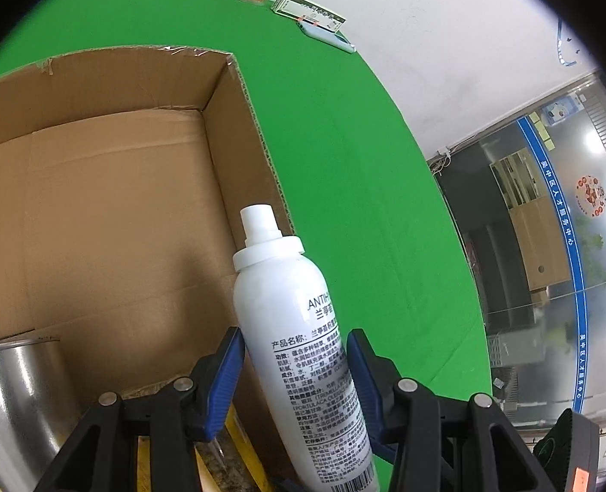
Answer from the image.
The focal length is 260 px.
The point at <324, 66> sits 40.2 cm from the camera.
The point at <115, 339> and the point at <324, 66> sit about 50.1 cm from each other.
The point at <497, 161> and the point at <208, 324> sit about 220.2 cm from each other.
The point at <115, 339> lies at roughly 12.7 cm from the camera.
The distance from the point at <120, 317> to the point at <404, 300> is 29.4 cm.
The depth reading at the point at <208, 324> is 16.4 cm.
